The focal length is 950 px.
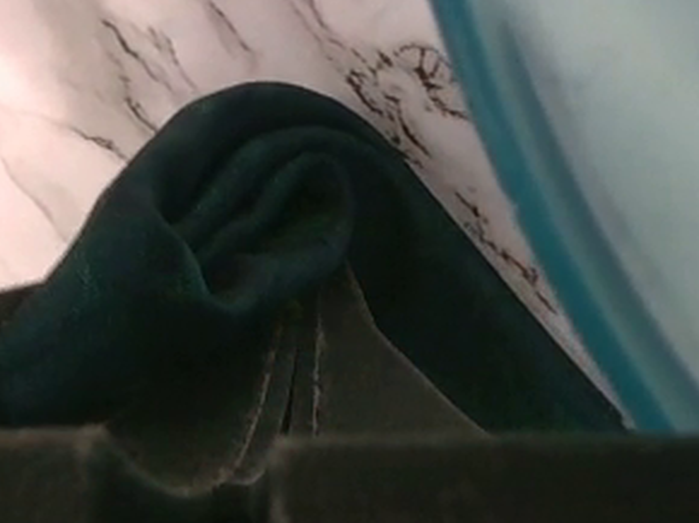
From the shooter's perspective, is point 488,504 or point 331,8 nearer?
point 488,504

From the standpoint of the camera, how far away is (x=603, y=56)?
4.84 inches

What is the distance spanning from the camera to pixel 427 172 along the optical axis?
0.466 feet

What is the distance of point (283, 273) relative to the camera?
4.95 inches

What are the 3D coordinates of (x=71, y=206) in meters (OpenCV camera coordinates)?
(-0.053, -0.011, 0.179)

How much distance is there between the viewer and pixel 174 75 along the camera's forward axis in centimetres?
15.5

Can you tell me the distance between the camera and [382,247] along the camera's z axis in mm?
144

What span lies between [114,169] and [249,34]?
41mm

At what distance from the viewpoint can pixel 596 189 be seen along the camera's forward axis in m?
0.132

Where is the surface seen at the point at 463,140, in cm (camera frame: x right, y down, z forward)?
(1.7, -1.8, 13.7)

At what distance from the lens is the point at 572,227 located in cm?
13.6

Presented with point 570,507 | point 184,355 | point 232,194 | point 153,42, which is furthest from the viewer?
point 153,42

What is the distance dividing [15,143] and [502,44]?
0.324 feet

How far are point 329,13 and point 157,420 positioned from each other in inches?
2.95

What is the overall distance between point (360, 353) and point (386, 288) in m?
0.047

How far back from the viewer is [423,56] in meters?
0.134

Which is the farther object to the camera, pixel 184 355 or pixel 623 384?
pixel 623 384

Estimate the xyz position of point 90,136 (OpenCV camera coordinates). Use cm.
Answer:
(-4.7, -2.3, 16.9)

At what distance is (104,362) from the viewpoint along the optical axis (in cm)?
9.6

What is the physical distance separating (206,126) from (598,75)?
0.178 ft

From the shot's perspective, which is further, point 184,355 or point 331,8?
point 331,8

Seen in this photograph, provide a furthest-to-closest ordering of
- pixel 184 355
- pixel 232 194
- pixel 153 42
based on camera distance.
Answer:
1. pixel 153 42
2. pixel 232 194
3. pixel 184 355
